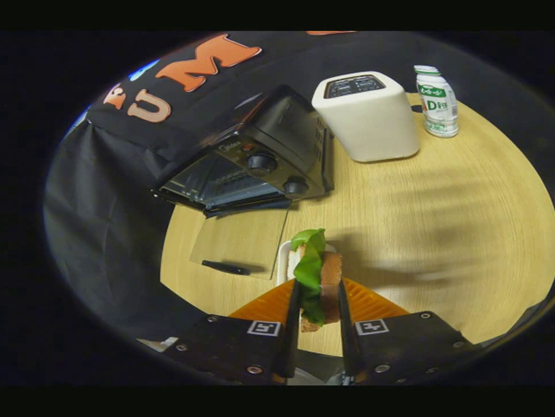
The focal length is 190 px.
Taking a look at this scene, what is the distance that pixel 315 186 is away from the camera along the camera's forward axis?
26.2cm

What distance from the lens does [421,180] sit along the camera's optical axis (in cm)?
21.5

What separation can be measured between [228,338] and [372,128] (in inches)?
11.18

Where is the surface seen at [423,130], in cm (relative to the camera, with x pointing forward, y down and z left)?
(24.2, -17.3, -25.5)

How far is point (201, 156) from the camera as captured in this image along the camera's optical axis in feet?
0.747

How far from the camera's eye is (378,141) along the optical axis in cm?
23.1

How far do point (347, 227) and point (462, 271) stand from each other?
0.185m

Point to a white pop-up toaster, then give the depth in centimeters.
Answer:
[369,116], 19.3 centimeters

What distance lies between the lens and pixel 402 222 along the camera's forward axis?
214mm

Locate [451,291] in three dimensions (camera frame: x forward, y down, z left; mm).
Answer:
(132, 117, -203)

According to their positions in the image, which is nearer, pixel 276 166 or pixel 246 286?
pixel 276 166

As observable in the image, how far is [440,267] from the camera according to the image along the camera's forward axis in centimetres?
15.7

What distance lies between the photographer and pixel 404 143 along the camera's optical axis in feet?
0.708

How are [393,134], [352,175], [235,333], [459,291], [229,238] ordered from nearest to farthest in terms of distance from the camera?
[235,333] → [459,291] → [393,134] → [352,175] → [229,238]

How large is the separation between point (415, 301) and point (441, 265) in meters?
0.063

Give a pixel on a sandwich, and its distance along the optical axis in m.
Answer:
(317, 277), 0.134 m

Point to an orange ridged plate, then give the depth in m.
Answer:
[370, 300], 0.092 m

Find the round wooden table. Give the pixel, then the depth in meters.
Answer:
(452,220), 0.167 meters

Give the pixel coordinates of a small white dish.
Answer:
[284,261]

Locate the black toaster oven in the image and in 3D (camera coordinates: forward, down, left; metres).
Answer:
(267, 153), at (0.211, -0.072, 0.013)

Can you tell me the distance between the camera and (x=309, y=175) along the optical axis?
249 millimetres

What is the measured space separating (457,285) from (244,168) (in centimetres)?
32.3

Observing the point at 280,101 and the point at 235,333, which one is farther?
the point at 280,101
